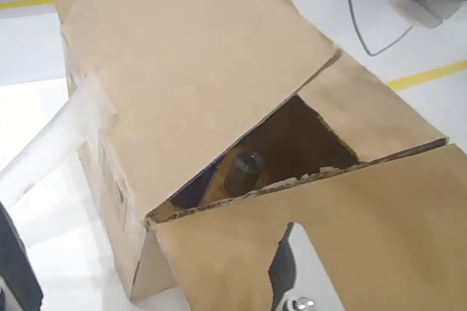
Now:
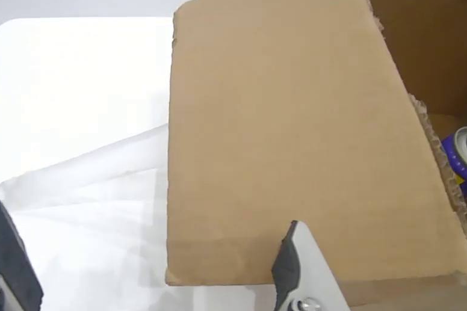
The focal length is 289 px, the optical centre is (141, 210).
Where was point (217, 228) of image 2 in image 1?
hidden
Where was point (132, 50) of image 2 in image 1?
out of view
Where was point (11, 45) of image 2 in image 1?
out of view
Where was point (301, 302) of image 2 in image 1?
on the gripper
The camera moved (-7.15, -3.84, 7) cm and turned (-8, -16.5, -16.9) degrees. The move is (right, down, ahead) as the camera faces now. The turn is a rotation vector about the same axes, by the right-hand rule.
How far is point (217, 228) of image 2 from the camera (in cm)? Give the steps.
Same point in image 1: hidden, so can't triangulate
Depth by eye ~ 15.2 cm
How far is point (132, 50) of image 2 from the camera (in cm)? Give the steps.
Same point in image 1: out of view, so can't triangulate
Depth by eye ~ 36.6 cm
